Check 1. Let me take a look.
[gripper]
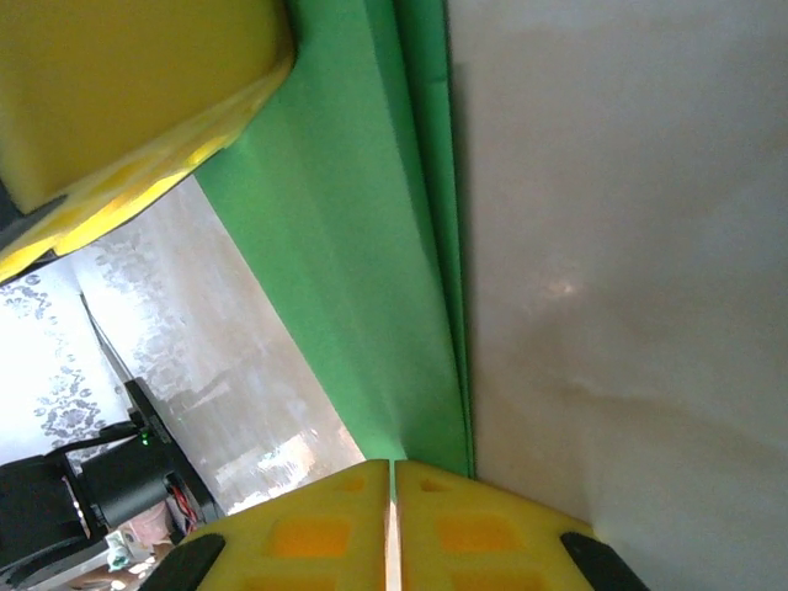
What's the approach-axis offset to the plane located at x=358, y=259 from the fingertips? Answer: Roughly 0.3 inches.
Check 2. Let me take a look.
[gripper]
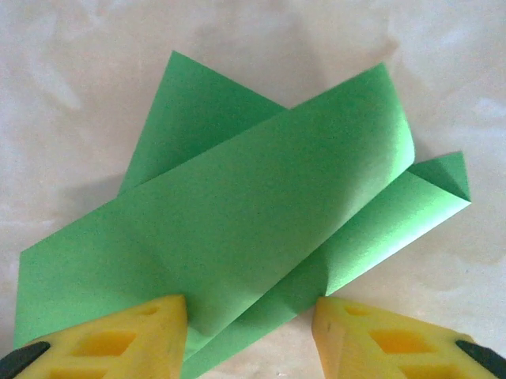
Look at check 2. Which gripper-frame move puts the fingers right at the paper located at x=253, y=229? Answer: 0.0 inches to the left, 1.2 inches up and 0.1 inches back.
